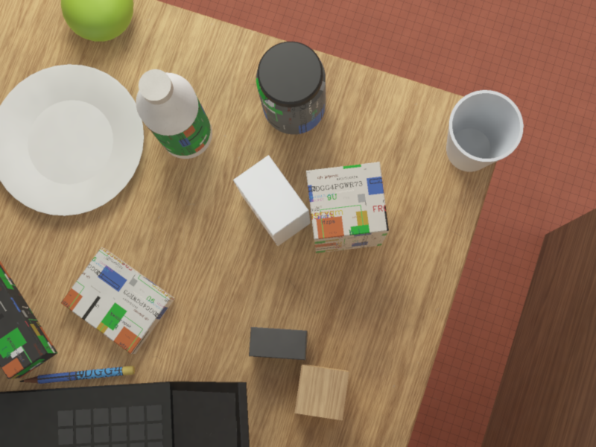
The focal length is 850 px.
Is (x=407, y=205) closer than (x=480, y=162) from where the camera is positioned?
No

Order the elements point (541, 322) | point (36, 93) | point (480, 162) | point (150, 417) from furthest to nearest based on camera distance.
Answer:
1. point (541, 322)
2. point (36, 93)
3. point (150, 417)
4. point (480, 162)

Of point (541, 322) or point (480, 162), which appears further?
point (541, 322)

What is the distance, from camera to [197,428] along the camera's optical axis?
82.8cm

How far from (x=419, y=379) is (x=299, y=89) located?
333 millimetres

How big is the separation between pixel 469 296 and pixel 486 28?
0.513m

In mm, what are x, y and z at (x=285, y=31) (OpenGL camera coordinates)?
(-24, 369, -1637)

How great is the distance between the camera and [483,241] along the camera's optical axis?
1.565 metres

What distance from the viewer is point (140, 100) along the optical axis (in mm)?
819

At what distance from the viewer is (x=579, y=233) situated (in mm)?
1312

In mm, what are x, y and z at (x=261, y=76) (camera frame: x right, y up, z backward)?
(-37, 146, -843)

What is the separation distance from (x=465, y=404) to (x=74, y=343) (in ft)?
2.724

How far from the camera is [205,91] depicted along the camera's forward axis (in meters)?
0.964

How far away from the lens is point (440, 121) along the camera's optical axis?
95.0cm

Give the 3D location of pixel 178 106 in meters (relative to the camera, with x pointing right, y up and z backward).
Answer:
(-0.114, 0.112, -0.814)

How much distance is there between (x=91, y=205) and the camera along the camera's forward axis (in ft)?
3.057

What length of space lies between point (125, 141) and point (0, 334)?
0.808 ft

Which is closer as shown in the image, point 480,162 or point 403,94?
point 480,162

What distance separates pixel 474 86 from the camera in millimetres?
1609

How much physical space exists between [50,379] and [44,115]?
29.5cm

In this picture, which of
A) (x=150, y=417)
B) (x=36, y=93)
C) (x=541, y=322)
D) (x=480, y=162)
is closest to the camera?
(x=480, y=162)

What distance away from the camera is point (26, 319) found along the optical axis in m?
0.896

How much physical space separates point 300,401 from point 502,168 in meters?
0.862
